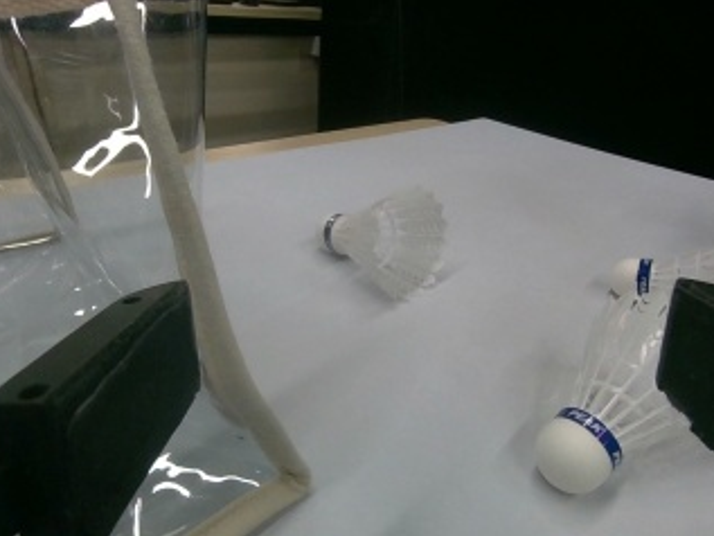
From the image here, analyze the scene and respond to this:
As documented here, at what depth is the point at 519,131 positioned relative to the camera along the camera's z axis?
658mm

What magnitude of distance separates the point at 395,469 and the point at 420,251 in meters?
0.136

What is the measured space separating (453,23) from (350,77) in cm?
34.2

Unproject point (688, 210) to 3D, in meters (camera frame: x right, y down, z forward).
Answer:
(0.310, -0.054, 0.441)

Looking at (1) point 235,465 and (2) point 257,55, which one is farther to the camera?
(2) point 257,55

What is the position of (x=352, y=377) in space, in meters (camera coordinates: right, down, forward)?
(-0.002, 0.049, 0.221)

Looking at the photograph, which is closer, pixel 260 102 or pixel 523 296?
pixel 523 296

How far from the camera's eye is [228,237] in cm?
33.3

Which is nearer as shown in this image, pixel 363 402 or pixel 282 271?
pixel 363 402

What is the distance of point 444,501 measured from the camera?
169mm

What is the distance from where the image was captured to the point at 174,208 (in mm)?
123

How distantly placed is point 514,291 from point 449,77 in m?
0.876

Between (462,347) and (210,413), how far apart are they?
123 mm

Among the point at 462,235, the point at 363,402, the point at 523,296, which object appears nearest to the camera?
the point at 363,402

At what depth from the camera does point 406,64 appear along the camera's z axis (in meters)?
1.131

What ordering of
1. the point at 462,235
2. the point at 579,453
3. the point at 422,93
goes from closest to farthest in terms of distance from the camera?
the point at 579,453
the point at 462,235
the point at 422,93

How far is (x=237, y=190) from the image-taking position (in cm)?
40.3

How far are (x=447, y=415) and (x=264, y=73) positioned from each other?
116.7 centimetres

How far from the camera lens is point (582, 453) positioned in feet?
0.537

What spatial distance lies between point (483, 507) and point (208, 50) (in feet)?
3.736

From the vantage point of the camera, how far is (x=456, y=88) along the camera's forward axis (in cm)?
104.9

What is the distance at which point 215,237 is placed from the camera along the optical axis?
33.1 cm

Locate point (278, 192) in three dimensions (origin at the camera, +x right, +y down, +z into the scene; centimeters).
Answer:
(-6.4, -6.2, 40.7)
